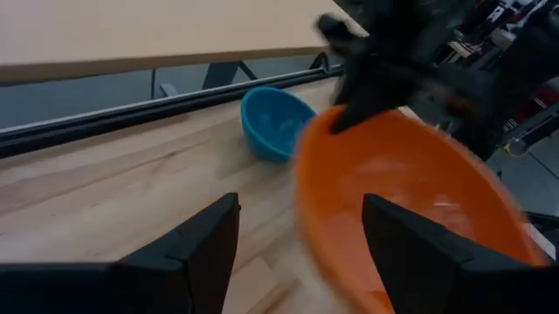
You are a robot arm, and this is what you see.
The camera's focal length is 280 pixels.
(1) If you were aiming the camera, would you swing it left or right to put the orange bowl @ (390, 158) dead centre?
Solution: right
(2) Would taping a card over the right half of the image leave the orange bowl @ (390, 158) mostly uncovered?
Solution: no
